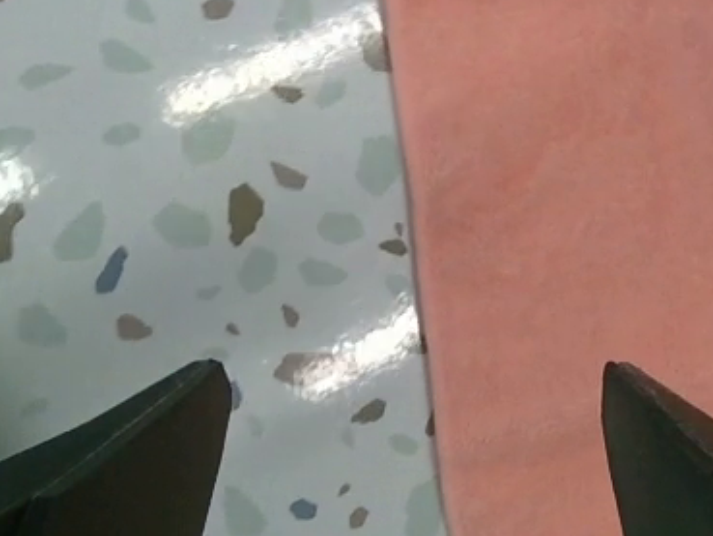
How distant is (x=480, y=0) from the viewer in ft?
0.887

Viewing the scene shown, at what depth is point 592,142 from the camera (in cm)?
28.5

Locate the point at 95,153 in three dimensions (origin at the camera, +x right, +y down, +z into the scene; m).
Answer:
(-0.083, -0.037, 0.252)

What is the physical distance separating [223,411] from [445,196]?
5.86 inches

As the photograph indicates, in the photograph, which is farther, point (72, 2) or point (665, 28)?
point (665, 28)

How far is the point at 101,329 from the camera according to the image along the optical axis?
0.258 meters

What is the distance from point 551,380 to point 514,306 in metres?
0.034

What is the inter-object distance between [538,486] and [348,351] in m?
0.096

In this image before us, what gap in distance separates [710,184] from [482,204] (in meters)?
0.102

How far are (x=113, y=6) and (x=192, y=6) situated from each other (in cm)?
2.4

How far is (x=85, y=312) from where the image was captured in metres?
0.257

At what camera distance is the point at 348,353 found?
0.902 ft

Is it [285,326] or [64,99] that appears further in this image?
[285,326]

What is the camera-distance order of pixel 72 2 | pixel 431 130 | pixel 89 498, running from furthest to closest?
pixel 431 130
pixel 72 2
pixel 89 498

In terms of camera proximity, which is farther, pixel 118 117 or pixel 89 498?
pixel 118 117

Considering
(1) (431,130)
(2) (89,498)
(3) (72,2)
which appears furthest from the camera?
(1) (431,130)

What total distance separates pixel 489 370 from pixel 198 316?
10.9cm

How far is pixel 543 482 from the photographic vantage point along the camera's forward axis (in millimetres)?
295

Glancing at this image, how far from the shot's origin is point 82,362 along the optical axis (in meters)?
0.258

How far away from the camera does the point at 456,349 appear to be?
28.2 cm

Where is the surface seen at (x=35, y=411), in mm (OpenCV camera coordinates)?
(-102, 46, 257)

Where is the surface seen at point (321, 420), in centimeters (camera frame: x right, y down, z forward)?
(-1.2, 5.5, 27.5)

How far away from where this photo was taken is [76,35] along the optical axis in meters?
0.248
